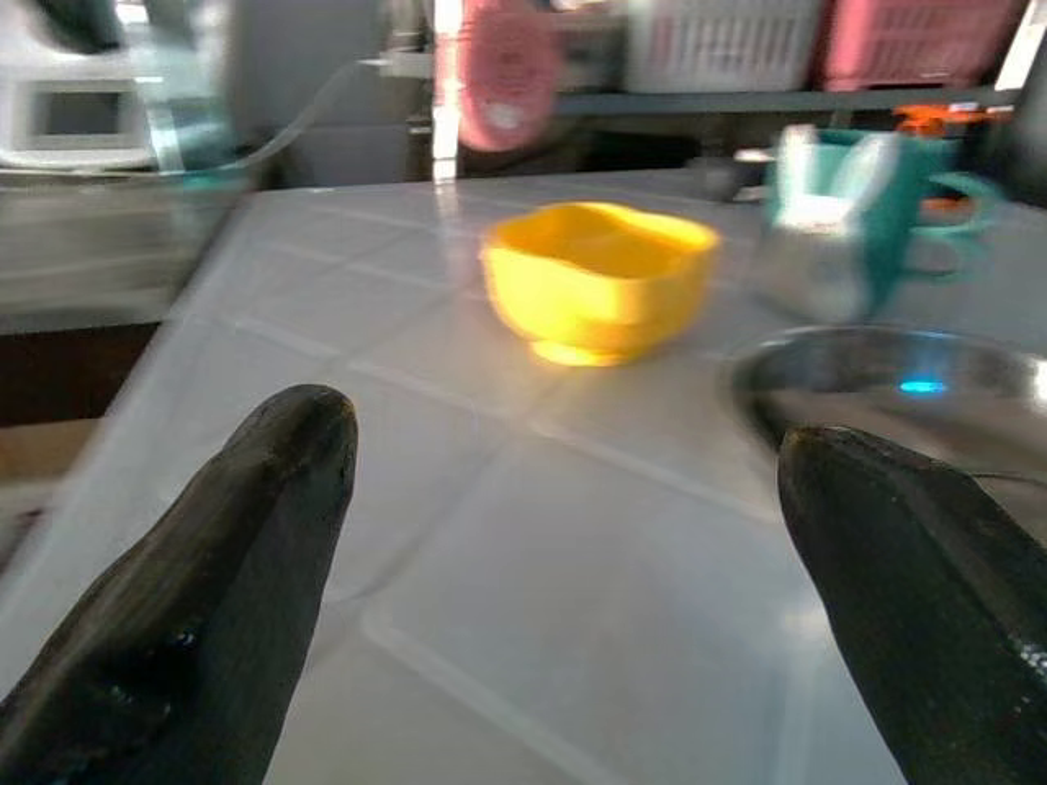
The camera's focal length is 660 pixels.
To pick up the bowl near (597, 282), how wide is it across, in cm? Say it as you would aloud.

Ten centimetres.

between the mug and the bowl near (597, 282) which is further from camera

The mug.

